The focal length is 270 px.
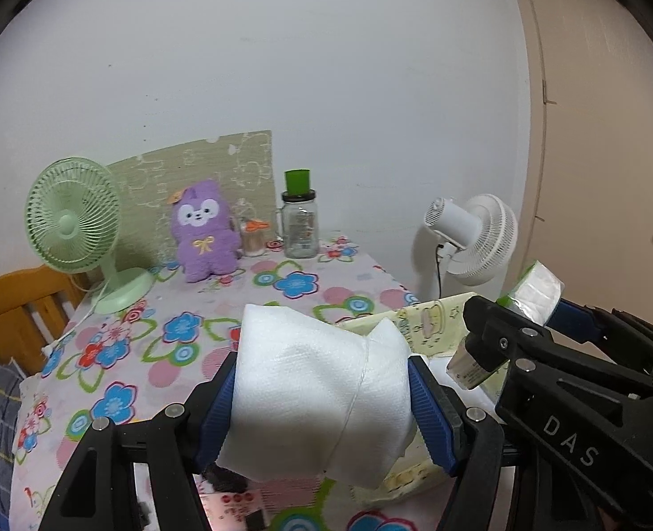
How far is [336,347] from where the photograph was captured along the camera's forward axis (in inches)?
3.97

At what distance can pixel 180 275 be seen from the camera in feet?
1.838

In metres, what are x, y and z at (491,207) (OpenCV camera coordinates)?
(0.476, -0.175, 0.678)

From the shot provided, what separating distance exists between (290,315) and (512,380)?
8.5cm

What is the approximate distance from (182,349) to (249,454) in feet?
1.082

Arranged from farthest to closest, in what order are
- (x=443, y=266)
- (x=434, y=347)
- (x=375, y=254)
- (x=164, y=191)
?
(x=375, y=254), (x=443, y=266), (x=164, y=191), (x=434, y=347)

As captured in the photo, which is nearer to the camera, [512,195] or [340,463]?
[340,463]

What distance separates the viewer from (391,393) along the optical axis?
9.3 centimetres

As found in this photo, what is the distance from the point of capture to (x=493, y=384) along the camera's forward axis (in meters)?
0.242

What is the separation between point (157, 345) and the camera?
360 millimetres

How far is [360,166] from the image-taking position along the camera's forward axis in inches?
28.13

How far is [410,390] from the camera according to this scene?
9.7 centimetres

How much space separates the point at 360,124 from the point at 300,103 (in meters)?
0.170

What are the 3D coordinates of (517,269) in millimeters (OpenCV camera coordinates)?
(894, 1, 1060)

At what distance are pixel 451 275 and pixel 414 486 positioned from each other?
73.9 centimetres

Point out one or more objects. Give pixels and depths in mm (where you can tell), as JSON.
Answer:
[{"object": "glass jar", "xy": [300, 222]}, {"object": "green fan", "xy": [73, 222]}, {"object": "purple plush toy", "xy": [204, 232], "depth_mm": 520}]

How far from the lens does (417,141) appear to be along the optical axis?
736 millimetres

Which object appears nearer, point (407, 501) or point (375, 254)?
point (407, 501)
